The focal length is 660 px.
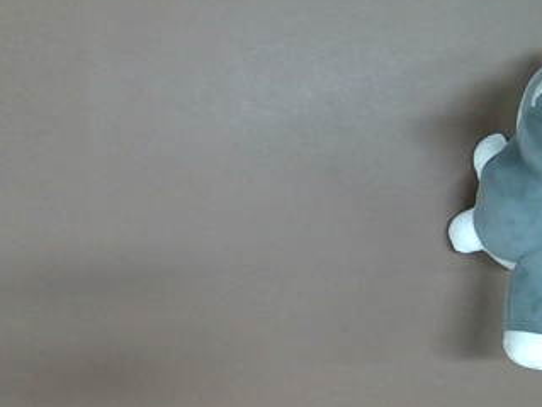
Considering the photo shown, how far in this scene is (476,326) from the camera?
65.2cm

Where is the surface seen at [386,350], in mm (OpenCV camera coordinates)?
(112, 144, 645)

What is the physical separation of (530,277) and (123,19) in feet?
1.355

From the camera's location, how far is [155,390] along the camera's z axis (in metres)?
0.623

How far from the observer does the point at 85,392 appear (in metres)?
0.616

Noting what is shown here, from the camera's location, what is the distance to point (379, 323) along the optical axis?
642 millimetres

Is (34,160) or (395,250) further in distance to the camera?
(395,250)

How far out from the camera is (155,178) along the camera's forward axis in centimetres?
60.9

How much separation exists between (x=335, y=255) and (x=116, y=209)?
211 mm

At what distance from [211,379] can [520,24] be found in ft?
1.422

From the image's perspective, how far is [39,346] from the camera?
23.95 inches

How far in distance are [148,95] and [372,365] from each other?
33.5 cm

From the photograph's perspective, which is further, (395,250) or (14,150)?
(395,250)

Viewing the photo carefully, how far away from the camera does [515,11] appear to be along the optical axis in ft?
2.078

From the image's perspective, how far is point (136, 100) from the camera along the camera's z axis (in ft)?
1.978

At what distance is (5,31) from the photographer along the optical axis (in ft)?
1.923

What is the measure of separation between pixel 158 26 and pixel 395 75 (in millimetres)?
218

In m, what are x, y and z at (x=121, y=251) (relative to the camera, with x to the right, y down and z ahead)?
(-0.141, 0.046, 0.611)

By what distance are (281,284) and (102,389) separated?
0.203 metres

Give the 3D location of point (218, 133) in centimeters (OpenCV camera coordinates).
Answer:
(-5.0, -6.4, 61.3)
